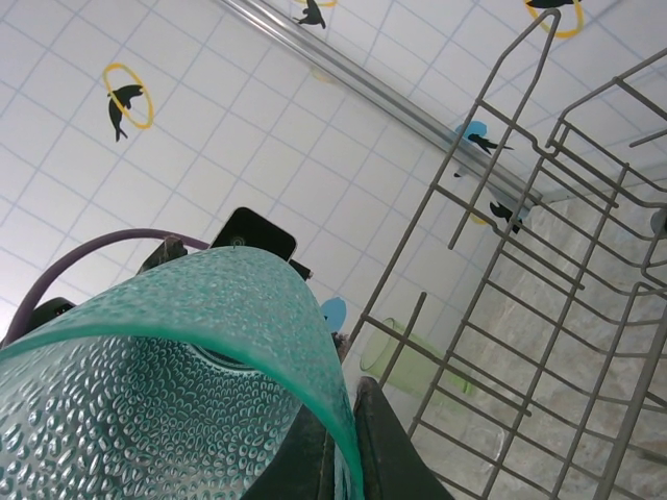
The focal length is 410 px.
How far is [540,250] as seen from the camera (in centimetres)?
59.9

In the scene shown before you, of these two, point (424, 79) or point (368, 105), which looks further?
point (368, 105)

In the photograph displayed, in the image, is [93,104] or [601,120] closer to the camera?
[601,120]

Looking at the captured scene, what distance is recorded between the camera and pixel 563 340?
45.4cm

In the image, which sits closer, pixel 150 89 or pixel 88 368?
pixel 88 368

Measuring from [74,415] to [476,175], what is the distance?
2.371 ft

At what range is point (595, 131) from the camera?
513mm

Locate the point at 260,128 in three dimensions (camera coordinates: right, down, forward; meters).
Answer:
(-0.130, -0.205, 0.686)

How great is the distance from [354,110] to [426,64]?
0.537 ft

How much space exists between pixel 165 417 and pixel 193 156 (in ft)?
2.002

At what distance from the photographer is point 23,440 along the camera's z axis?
0.315ft

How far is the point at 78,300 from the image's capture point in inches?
24.73

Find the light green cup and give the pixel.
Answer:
(413, 359)

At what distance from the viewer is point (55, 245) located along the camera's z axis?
63.6 cm

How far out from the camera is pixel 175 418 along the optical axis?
0.127 meters

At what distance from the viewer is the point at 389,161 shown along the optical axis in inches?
28.24

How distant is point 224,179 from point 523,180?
0.519 metres

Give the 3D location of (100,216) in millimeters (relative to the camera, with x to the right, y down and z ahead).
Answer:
(-378, -55, 646)
